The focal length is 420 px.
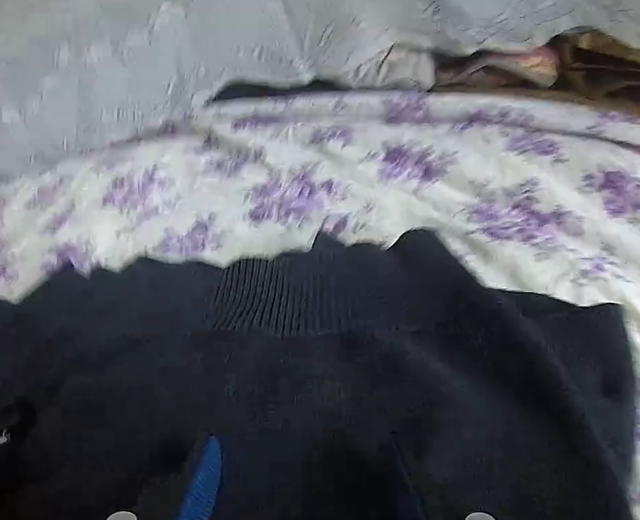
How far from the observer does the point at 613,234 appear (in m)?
0.213

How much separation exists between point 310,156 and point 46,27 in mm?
514

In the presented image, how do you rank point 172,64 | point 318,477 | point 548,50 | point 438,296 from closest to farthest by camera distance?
point 318,477 < point 438,296 < point 548,50 < point 172,64

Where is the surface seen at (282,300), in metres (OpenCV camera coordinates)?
(-0.017, 0.019, 0.191)

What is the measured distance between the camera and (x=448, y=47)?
0.433 metres

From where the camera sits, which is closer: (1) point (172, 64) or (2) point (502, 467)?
(2) point (502, 467)

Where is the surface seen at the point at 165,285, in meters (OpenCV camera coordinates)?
(-0.084, 0.012, 0.220)

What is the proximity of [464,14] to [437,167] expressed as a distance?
0.259 metres

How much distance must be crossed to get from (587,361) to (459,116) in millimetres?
240

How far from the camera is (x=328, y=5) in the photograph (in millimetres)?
446

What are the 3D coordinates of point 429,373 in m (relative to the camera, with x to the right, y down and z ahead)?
(0.040, 0.040, 0.146)

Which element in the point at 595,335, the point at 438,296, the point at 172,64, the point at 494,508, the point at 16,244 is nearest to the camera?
the point at 494,508

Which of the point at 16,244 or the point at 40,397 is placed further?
the point at 16,244

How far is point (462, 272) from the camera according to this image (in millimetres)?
183

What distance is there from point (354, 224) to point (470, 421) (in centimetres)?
16.0

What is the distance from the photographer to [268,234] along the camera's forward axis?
0.276 meters

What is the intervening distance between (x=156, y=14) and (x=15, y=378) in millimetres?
501

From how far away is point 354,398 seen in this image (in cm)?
14.3

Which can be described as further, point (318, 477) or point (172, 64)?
point (172, 64)

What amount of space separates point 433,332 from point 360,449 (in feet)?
0.198

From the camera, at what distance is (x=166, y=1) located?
463 mm

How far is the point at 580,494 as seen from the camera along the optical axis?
0.093 m

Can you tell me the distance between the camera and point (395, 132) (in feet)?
1.063
